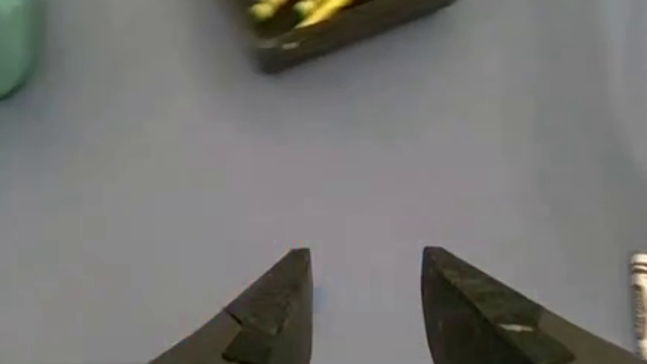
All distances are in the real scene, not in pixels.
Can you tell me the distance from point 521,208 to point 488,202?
0.020 m

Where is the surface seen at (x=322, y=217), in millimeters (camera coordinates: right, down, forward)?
(0, 19, 250)

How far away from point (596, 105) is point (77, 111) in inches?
11.83

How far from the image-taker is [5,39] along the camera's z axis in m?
0.208

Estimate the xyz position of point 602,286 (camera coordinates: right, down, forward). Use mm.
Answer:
(153, 57, 264)

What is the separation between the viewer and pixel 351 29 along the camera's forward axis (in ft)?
0.851

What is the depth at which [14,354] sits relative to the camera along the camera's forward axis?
0.206 m

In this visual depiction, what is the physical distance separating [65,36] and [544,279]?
11.28 inches

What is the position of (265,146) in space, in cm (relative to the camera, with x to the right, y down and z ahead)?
(-3.0, -1.9, 25.7)

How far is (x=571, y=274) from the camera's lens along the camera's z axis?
0.863ft

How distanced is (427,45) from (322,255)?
0.145 meters

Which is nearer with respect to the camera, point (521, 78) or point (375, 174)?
point (375, 174)

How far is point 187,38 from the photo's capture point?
10.65 inches

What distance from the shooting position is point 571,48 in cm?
31.5

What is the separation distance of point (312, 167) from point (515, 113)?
0.424 feet

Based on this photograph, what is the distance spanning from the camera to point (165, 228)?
0.770 ft

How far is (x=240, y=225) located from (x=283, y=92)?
0.259 ft

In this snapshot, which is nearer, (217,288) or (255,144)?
(217,288)

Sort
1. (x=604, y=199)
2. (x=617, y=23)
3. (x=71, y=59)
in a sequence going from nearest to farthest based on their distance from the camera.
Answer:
(x=71, y=59)
(x=604, y=199)
(x=617, y=23)

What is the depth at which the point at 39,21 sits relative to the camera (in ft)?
0.850

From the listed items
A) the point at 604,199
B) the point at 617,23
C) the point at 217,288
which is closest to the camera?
the point at 217,288

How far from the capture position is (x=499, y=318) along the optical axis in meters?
0.071

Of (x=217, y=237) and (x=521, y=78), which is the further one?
(x=521, y=78)
